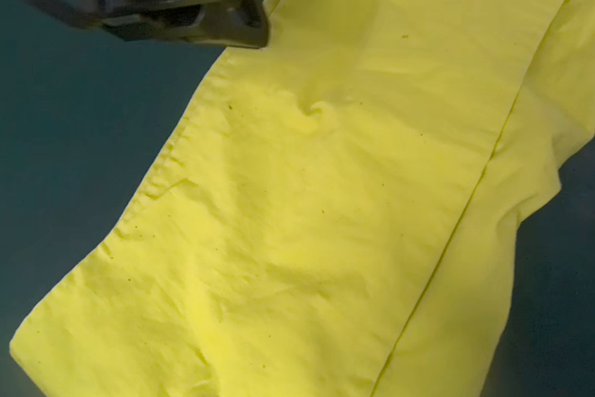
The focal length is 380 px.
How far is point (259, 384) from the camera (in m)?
0.206
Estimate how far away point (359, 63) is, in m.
0.242
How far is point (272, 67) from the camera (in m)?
0.255
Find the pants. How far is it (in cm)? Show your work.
Pixel: (310, 229)
Edge pixels: (205, 76), (511, 294)
Size in pixels = sqrt((511 - 205)**2 + (294 - 76)**2) = 376 px
Physical size ~ 23.2 cm
Distance = focal length * physical size / size in pixels = 380 * 23.2 / 376 = 23.4 cm
